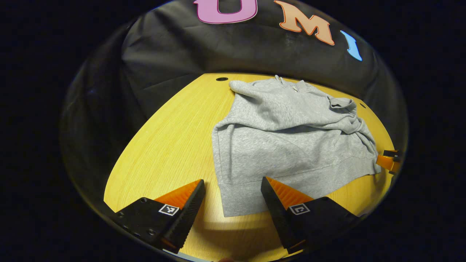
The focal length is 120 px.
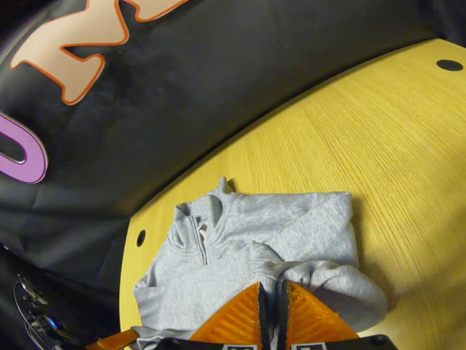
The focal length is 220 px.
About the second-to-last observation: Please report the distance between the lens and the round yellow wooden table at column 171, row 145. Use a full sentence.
The image puts the round yellow wooden table at column 171, row 145 at a depth of 0.203m.
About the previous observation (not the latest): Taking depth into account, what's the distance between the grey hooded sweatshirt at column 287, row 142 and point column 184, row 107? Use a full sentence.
Taking depth into account, the grey hooded sweatshirt at column 287, row 142 and point column 184, row 107 are 0.281m apart.
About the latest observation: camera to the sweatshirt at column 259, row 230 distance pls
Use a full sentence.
The camera sees the sweatshirt at column 259, row 230 at a depth of 0.269m.
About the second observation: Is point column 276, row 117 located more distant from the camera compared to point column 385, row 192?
Yes
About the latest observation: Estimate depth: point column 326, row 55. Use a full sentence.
Along the camera's viewing axis, point column 326, row 55 is 0.315m out.
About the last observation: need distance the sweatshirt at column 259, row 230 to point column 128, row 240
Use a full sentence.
Measured point to point, the sweatshirt at column 259, row 230 and point column 128, row 240 are 0.530m apart.
